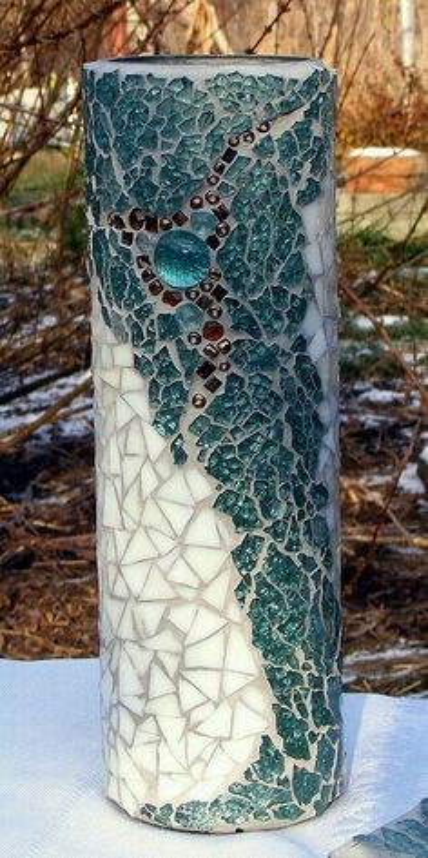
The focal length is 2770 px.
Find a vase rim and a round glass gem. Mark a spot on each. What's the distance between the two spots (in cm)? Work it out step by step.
Vase rim: pixel (209, 60), depth ≈ 96.6 cm
Round glass gem: pixel (182, 258), depth ≈ 94.9 cm
Difference in the image plane ≈ 7.0 cm
Depth difference = 96.6 - 94.9 = 1.7 cm
Total distance = √(difference in the image plane² + depth difference²) = √(7.0² + 1.7²) = 7.2 cm
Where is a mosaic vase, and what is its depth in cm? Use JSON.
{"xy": [214, 438], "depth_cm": 96.4}
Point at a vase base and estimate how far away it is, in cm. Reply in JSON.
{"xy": [227, 826], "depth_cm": 98.3}
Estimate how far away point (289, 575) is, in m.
0.977
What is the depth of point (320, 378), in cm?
97.9
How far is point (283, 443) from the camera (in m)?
0.970
